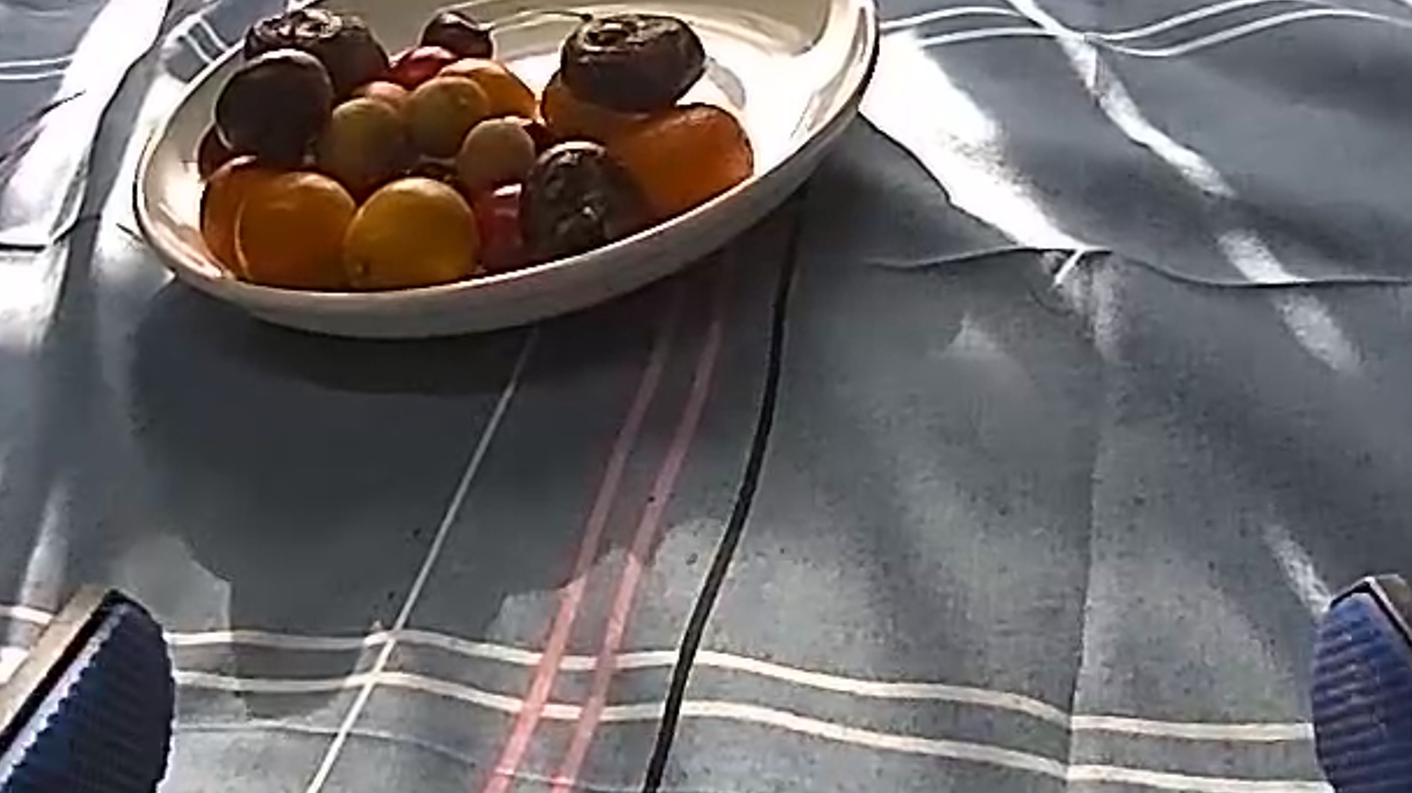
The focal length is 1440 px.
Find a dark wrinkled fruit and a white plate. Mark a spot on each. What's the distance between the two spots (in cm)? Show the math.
Dark wrinkled fruit: at (640, 66), depth ≈ 42.0 cm
White plate: at (796, 33), depth ≈ 51.0 cm
Gap in the image plane ≈ 5.3 cm
Depth gap = 51.0 - 42.0 = 9.0 cm
Straight-line distance = √(gap in the image plane² + depth gap²) = √(5.3² + 9.0²) = 10.4 cm
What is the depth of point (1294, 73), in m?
0.462
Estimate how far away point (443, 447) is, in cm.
36.8
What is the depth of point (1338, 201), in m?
0.398
